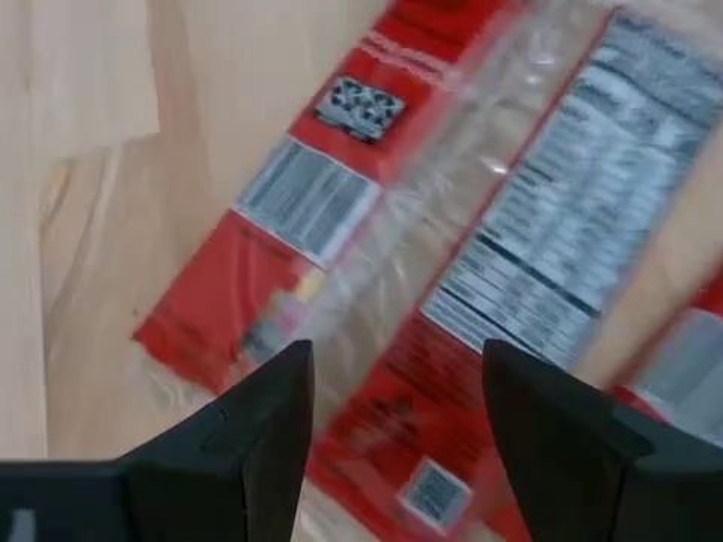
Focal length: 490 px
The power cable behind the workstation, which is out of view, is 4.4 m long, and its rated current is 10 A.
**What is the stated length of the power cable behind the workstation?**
The stated length of the power cable is 4.4 m.

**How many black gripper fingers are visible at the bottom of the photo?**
Two fingers

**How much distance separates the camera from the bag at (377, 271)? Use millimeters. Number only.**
137

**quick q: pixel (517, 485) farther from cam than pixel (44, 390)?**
No.

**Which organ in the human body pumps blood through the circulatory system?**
The heart pumps blood through the circulatory system.

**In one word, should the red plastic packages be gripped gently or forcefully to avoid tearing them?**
Gently

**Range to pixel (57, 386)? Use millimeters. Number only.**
144

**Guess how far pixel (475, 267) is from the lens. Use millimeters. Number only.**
132

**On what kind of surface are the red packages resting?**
On a light wooden surface

